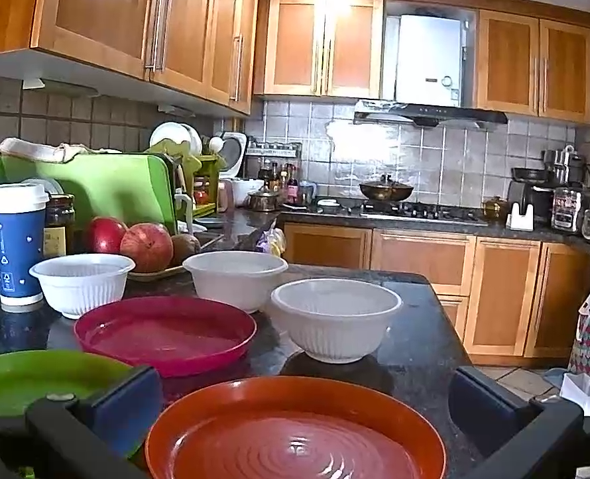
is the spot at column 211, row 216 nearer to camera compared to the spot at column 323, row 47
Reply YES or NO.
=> YES
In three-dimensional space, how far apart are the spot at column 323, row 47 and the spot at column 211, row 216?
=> 1.27 m
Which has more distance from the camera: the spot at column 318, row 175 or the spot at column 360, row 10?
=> the spot at column 318, row 175
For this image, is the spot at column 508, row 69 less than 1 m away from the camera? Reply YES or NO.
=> NO
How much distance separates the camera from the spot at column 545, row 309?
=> 2.63 m
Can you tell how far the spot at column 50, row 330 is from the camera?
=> 0.48 m
